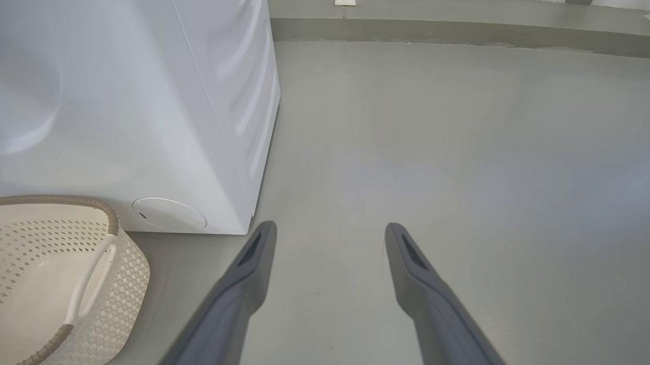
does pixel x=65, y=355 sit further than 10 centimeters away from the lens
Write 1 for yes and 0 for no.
1

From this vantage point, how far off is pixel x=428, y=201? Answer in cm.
~48.5 centimeters

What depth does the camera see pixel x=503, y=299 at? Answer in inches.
~14.7 inches

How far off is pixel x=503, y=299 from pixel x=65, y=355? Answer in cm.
~52.4 centimeters

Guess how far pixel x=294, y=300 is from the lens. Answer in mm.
~388 millimeters

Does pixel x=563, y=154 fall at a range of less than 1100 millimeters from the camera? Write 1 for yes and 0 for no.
1

